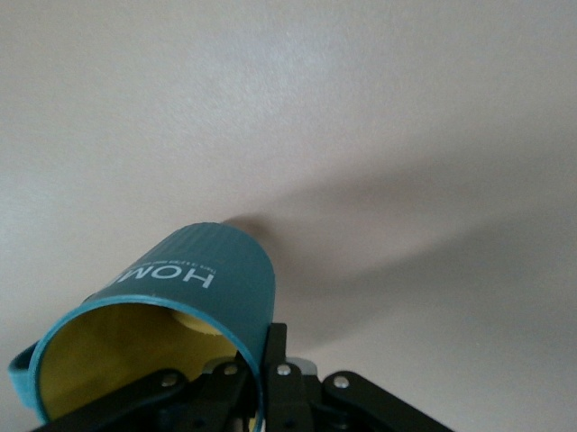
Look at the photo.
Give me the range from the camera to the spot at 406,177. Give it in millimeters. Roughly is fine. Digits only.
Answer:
217
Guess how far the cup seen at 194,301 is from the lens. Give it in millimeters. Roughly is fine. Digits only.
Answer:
116
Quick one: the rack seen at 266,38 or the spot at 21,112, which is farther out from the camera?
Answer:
not found
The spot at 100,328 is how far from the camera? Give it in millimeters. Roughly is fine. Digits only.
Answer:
155
